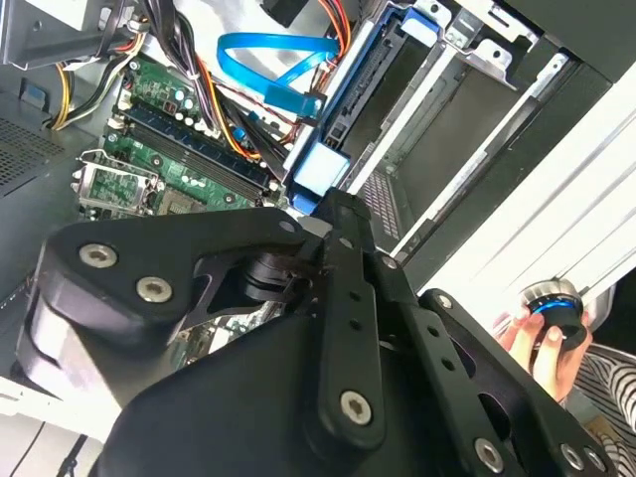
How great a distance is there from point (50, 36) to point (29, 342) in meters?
0.22

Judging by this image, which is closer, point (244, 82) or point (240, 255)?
point (240, 255)

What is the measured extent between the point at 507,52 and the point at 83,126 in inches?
14.14

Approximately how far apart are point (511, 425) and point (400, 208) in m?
0.23

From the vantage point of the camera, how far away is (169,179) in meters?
0.38

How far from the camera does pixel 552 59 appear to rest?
17.1 centimetres

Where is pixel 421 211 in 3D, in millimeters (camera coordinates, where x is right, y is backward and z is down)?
(73, -272, -18)

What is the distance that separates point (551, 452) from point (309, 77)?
1.045 ft

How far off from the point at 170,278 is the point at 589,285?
19.63 inches

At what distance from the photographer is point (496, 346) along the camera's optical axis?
0.10m

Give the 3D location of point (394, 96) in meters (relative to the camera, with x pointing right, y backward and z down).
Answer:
(0.039, -0.199, -0.071)

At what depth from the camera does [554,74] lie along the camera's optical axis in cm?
17.4

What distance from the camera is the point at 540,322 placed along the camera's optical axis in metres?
0.42

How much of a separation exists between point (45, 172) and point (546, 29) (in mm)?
341

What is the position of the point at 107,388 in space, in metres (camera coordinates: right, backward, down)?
(-0.034, -0.063, 0.025)

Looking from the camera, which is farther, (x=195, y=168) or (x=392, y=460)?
(x=195, y=168)

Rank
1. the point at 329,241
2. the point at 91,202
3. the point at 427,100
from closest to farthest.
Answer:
the point at 329,241 < the point at 427,100 < the point at 91,202

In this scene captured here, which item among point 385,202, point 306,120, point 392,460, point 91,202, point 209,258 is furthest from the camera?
point 91,202

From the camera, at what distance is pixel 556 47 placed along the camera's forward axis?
0.17 m

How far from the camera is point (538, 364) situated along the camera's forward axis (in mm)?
413

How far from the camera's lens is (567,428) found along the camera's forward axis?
8.6 centimetres

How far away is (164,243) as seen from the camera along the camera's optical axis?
82mm

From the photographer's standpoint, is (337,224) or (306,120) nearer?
(337,224)
